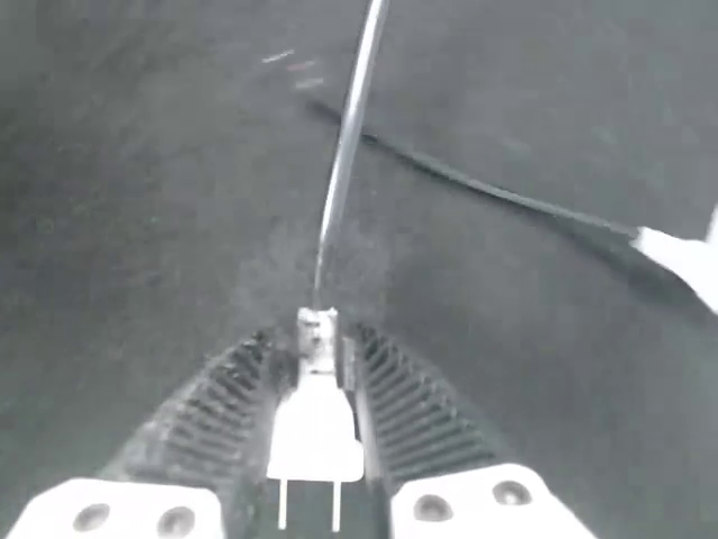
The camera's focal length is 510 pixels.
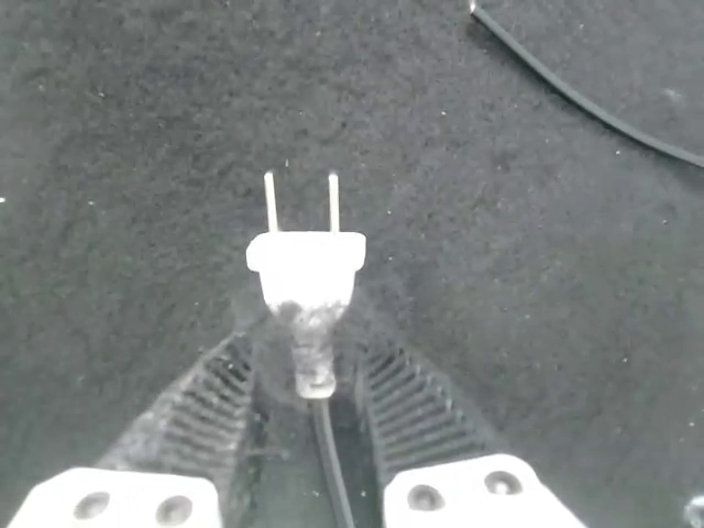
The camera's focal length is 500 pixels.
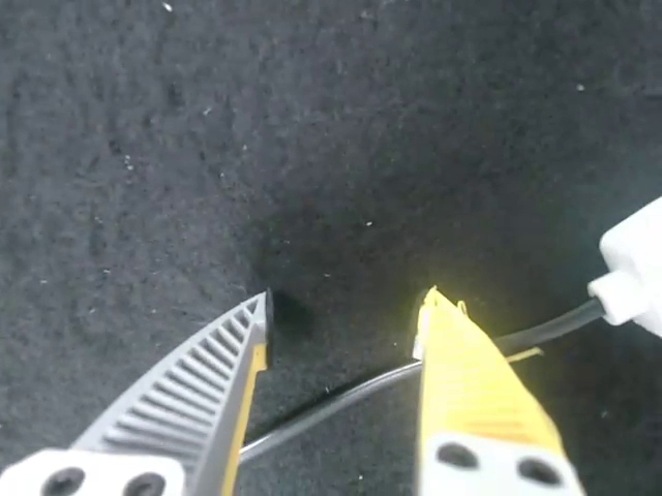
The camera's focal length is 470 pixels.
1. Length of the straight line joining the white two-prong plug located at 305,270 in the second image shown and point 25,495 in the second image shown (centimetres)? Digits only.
11.2
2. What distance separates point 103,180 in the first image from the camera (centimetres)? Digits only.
16.4
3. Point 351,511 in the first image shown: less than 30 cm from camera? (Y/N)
Y
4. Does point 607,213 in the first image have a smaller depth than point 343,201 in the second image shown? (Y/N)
N
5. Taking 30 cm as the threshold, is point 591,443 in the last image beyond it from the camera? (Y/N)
N
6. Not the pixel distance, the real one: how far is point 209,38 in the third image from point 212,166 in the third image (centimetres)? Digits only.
3.0
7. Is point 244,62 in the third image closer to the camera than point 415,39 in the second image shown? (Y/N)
Y
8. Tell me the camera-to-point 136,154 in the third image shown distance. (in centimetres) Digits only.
11.6
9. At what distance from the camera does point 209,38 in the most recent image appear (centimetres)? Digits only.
11.0
